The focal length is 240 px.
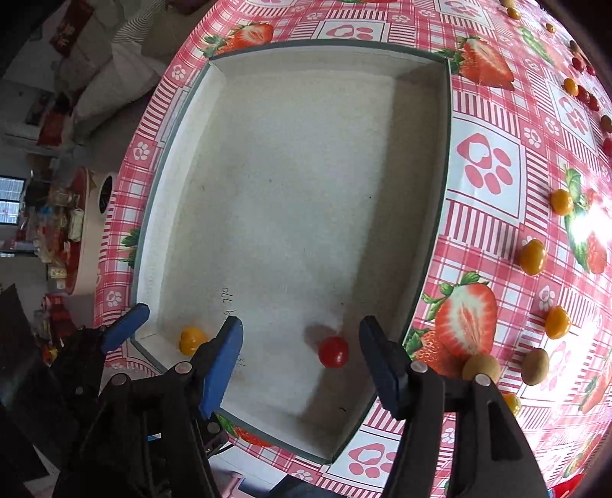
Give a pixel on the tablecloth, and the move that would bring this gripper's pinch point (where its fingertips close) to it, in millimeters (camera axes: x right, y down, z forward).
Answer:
(486, 168), offset (125, -99, -16)

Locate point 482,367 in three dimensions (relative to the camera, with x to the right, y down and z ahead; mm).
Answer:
(108, 63, 98)

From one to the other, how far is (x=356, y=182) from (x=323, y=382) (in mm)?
135

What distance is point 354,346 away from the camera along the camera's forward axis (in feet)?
0.46

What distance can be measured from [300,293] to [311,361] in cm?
4.7

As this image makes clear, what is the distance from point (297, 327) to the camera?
15.2 centimetres

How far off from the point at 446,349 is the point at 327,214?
0.388ft

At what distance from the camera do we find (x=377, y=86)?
13.5 centimetres

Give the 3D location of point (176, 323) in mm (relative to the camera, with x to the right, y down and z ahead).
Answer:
(-114, 58, 191)

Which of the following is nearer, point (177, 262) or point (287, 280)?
point (287, 280)

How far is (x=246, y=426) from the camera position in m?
0.14

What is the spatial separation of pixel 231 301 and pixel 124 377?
10.9 cm

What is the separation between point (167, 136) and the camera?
18.3 centimetres

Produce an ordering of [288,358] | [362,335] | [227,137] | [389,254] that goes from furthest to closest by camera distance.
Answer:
[227,137] → [288,358] → [389,254] → [362,335]

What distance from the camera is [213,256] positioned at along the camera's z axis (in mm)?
176

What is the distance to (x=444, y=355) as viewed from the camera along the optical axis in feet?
0.40

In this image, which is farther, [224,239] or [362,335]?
[224,239]

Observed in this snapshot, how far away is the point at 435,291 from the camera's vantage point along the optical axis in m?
0.13
